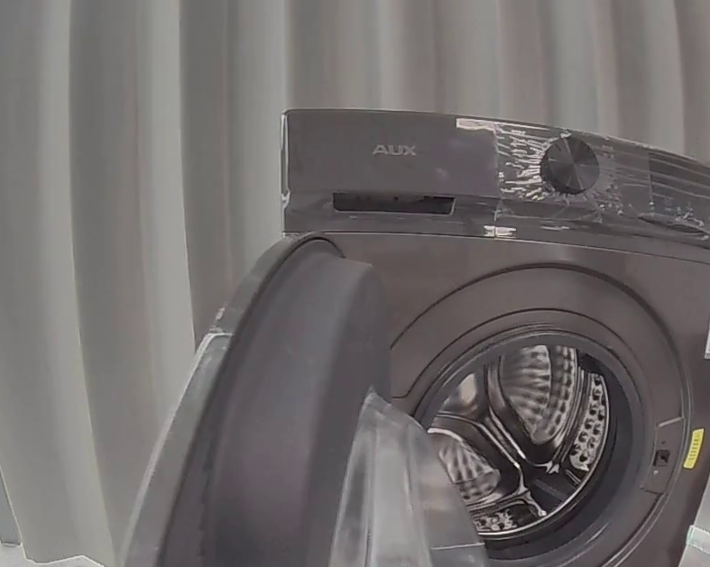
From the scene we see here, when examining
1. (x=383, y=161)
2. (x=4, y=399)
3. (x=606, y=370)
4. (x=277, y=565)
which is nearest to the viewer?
(x=277, y=565)

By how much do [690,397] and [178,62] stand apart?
0.950 meters

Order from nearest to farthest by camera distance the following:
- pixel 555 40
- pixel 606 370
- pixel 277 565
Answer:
pixel 277 565, pixel 606 370, pixel 555 40

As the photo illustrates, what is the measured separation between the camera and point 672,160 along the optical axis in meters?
0.519

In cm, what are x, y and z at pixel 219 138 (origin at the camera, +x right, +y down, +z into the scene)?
(-24.6, -28.3, 87.9)

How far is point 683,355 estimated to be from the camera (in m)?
0.526

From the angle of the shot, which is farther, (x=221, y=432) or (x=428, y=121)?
(x=428, y=121)

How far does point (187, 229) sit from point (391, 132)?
0.484 meters

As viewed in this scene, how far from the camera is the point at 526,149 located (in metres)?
0.496

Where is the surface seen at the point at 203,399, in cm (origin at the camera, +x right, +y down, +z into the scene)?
(-3.9, 2.9, 11.3)

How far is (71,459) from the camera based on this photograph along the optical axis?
2.749 ft

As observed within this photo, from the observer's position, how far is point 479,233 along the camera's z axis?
490 mm

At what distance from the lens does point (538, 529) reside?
0.581 metres

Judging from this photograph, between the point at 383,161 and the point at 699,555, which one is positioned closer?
the point at 383,161

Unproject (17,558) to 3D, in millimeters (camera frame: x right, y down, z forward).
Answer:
(-845, 647, 839)

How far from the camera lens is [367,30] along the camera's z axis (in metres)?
0.917

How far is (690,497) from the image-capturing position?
0.544m

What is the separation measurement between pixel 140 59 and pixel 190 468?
3.133 feet

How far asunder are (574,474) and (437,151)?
0.497 meters

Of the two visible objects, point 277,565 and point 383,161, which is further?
point 383,161

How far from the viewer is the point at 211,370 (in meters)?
0.121

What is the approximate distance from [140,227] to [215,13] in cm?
43.7

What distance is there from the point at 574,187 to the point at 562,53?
66.9 cm
